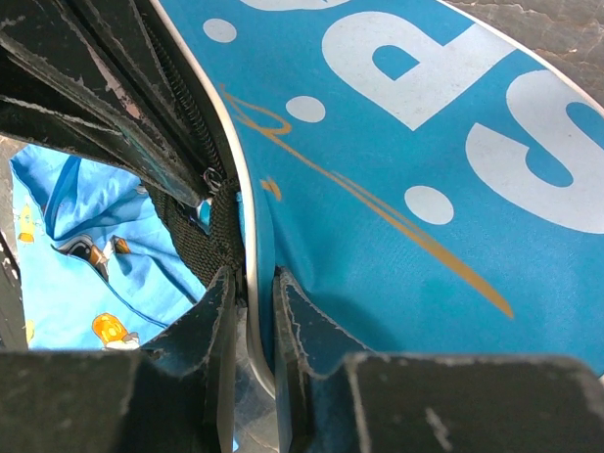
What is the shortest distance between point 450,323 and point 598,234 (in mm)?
79

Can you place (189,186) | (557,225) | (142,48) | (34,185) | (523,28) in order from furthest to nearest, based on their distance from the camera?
(34,185) → (523,28) → (557,225) → (189,186) → (142,48)

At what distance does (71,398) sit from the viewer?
0.03m

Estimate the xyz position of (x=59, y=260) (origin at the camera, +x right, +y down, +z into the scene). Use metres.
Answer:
(-0.206, 0.029, 0.339)

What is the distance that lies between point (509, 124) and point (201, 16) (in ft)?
0.52

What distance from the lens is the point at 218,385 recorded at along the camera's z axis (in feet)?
0.23

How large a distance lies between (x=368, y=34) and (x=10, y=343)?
42.2 cm

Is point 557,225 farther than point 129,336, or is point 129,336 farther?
point 129,336

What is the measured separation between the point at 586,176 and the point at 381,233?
3.99 inches

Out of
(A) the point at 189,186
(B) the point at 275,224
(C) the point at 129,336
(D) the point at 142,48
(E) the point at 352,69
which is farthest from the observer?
(C) the point at 129,336

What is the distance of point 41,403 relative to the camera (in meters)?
0.03

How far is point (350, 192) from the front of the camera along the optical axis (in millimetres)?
174

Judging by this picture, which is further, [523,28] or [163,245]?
[163,245]

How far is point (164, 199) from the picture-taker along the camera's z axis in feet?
0.53

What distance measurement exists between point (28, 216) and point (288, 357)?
384 mm

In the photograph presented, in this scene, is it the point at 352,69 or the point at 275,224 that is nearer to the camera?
the point at 275,224

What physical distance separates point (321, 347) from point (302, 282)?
69 mm

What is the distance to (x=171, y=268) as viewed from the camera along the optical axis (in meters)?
0.30

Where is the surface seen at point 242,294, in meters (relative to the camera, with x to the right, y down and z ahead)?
(-0.019, 0.021, 0.130)

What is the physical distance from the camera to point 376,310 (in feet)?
0.48

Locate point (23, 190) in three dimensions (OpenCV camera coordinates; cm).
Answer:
(-25.7, -3.3, 36.6)

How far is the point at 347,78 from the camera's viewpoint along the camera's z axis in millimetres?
215

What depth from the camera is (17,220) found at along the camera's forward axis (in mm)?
375
